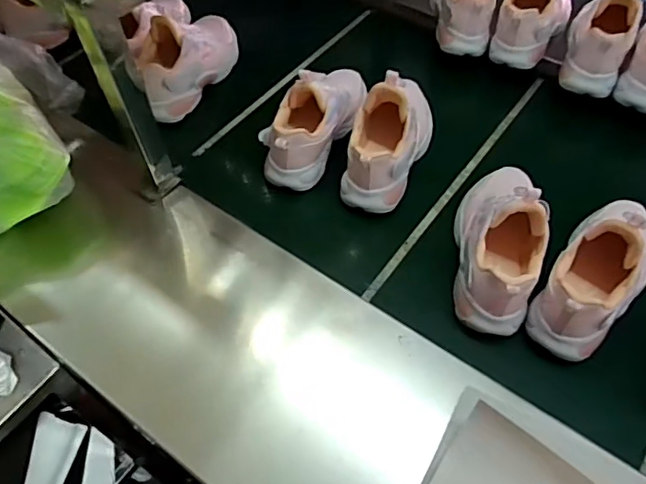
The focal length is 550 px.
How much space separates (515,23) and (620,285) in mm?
395

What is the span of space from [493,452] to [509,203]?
0.239 metres

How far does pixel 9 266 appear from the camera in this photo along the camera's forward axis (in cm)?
65.6

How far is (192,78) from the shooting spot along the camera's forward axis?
0.777 meters

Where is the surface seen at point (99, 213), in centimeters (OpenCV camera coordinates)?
(-28.6, -3.7, 70.4)

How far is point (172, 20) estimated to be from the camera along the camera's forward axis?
28.94 inches

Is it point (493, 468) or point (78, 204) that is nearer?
point (493, 468)

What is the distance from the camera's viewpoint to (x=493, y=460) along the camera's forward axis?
0.456 metres

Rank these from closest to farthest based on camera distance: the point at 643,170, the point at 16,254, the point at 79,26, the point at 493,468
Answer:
the point at 493,468 < the point at 79,26 < the point at 16,254 < the point at 643,170

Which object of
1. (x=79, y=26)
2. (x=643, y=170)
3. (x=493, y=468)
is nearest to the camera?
(x=493, y=468)

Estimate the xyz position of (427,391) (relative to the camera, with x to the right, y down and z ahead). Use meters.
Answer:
(0.104, 0.150, 0.551)

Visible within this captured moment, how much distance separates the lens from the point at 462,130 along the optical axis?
3.044 ft

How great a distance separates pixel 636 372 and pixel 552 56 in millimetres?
480

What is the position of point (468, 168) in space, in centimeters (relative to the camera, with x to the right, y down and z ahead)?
(19.2, -9.7, 72.5)

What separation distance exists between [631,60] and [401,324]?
1.607ft

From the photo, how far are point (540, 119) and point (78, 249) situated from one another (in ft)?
2.379

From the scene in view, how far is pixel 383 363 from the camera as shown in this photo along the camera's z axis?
56.8 centimetres

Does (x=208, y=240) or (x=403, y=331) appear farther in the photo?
(x=208, y=240)

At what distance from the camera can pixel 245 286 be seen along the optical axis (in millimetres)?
654

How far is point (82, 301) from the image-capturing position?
1.990 ft

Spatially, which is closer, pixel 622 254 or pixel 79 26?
pixel 79 26

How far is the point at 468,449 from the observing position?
0.463 metres

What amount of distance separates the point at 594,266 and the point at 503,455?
9.16 inches
